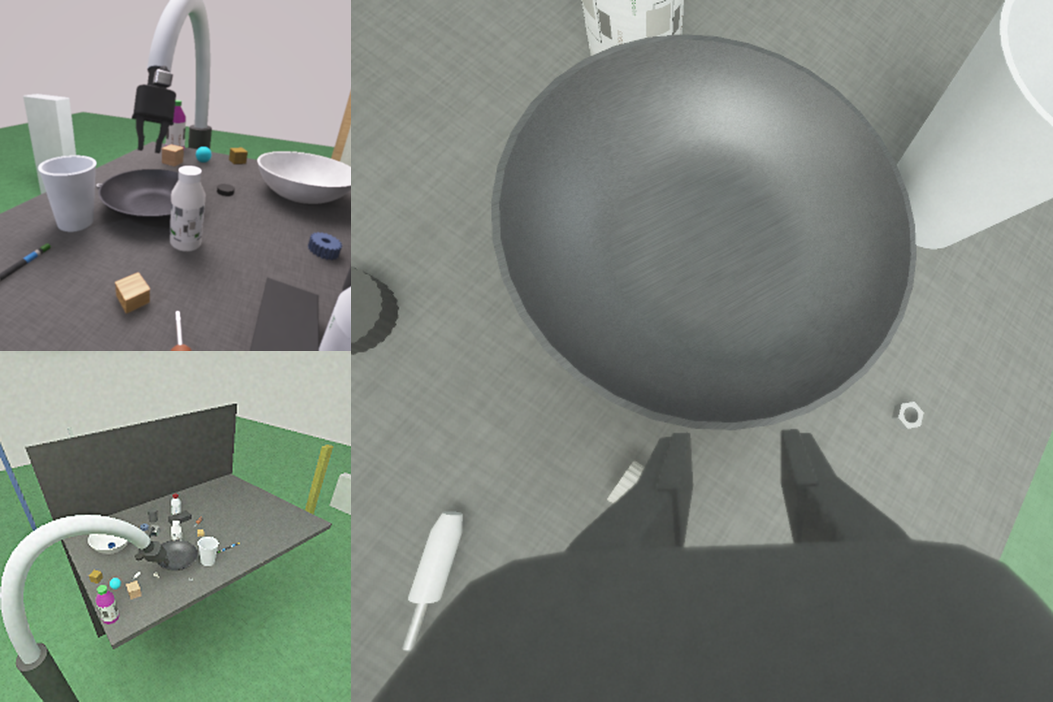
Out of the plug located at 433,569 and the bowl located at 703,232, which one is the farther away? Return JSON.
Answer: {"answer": "bowl"}
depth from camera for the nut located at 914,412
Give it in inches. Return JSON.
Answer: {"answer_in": 8.4}
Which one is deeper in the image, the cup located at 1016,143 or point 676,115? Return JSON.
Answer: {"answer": "point 676,115"}
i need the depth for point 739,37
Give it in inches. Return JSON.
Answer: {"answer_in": 9.9}
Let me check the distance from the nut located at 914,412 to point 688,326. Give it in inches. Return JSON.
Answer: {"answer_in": 5.0}
